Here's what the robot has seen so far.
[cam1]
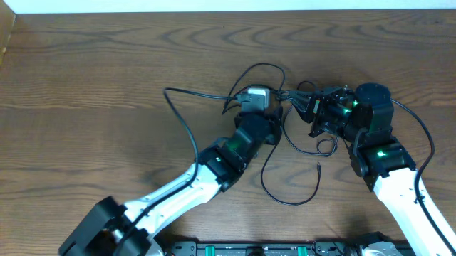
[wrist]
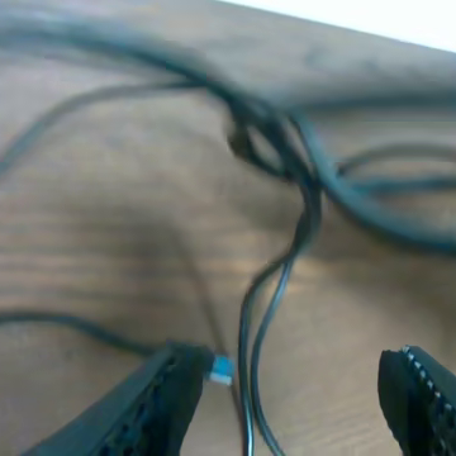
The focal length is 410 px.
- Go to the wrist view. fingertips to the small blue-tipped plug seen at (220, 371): 16.2 centimeters
